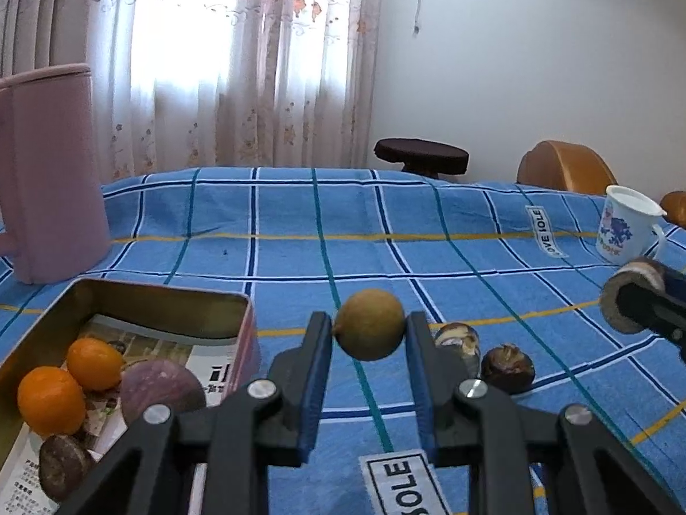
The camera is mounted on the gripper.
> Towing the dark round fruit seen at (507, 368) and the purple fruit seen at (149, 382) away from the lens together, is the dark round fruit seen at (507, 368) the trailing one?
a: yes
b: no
b: no
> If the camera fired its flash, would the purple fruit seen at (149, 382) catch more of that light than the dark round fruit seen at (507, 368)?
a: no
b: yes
b: yes
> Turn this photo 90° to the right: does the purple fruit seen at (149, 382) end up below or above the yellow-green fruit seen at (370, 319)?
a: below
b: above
b: above
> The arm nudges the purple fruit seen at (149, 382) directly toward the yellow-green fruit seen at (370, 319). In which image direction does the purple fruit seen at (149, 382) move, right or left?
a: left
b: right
b: right
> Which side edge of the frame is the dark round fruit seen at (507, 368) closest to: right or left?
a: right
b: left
a: right
